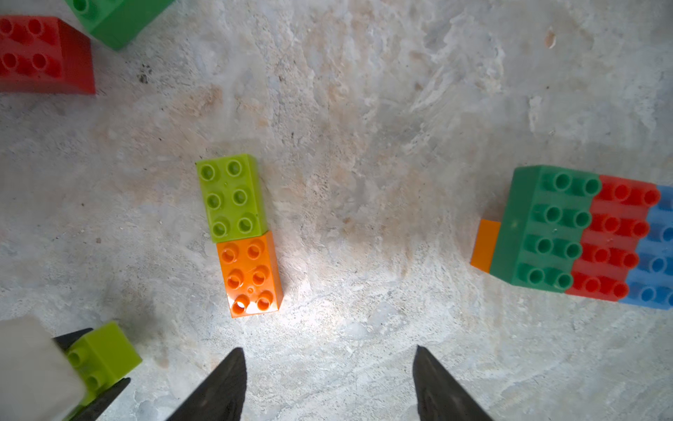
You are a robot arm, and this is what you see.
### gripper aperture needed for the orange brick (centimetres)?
3.3 cm

